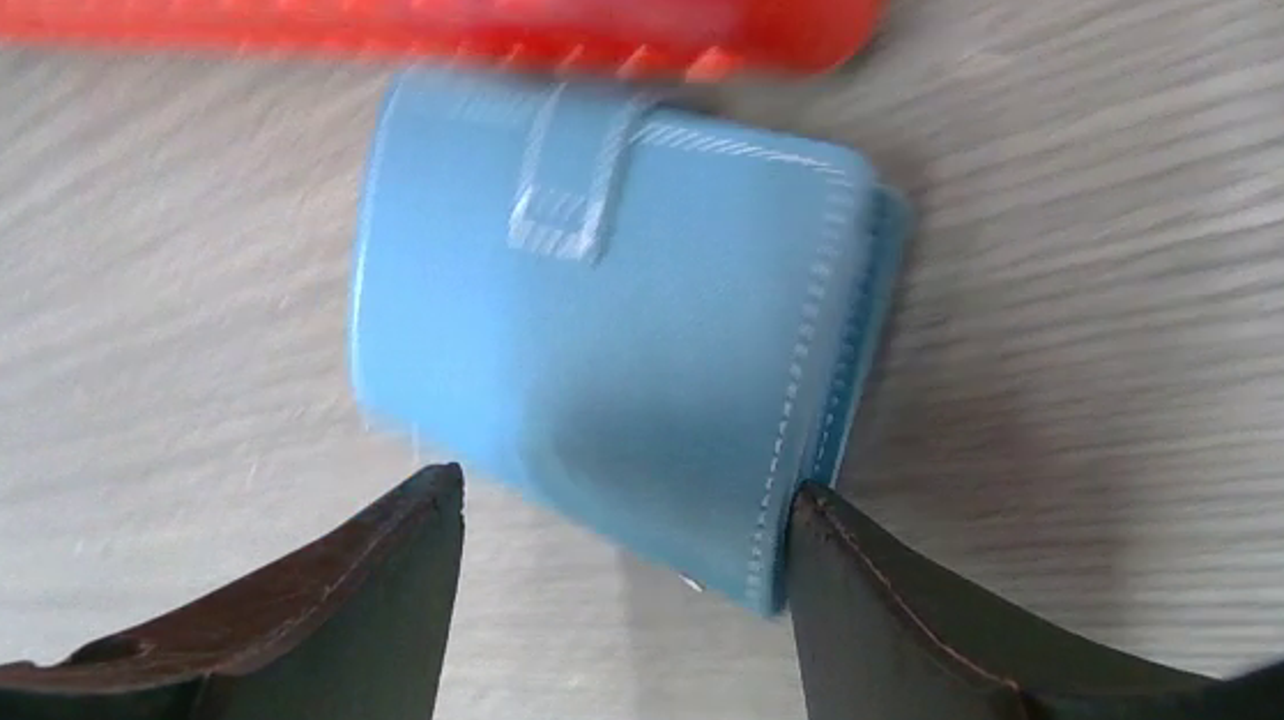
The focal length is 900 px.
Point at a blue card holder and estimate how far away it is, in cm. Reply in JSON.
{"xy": [620, 295], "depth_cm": 14.8}
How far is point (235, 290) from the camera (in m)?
0.254
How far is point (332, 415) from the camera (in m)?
0.231
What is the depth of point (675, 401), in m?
0.143
